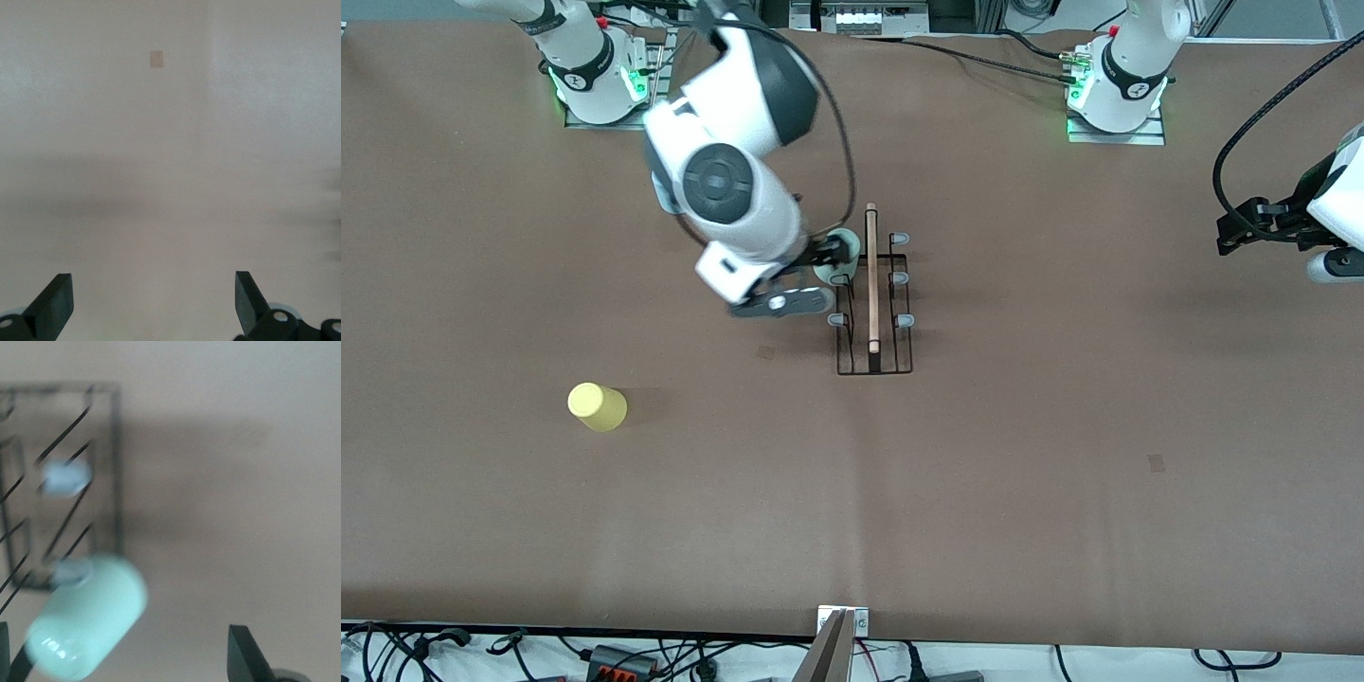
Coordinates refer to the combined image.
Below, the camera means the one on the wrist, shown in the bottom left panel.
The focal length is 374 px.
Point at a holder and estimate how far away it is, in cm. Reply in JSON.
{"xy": [117, 456], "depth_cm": 37.4}
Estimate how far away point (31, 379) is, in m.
0.359
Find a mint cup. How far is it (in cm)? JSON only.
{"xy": [87, 617], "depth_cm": 27.5}
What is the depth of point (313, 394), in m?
0.333
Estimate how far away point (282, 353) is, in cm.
32.5
